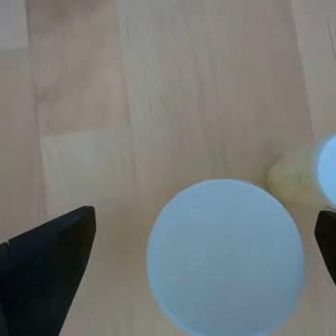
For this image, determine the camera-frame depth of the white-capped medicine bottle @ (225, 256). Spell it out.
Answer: Eighty-two millimetres.
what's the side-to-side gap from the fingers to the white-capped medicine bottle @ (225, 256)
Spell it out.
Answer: Three millimetres to the right.
